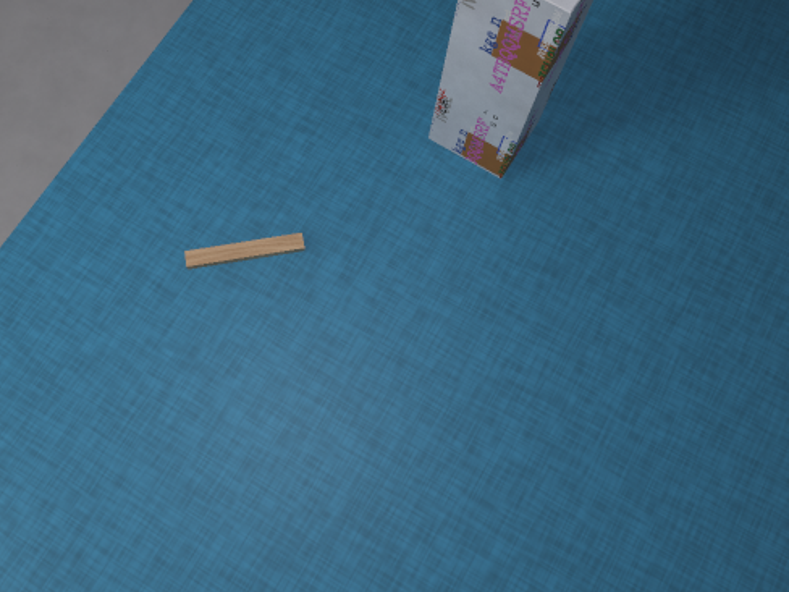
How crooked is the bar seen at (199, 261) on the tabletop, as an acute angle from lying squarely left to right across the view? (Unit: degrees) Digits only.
11
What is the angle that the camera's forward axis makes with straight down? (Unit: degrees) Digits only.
20
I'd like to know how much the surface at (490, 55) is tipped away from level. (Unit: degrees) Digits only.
90
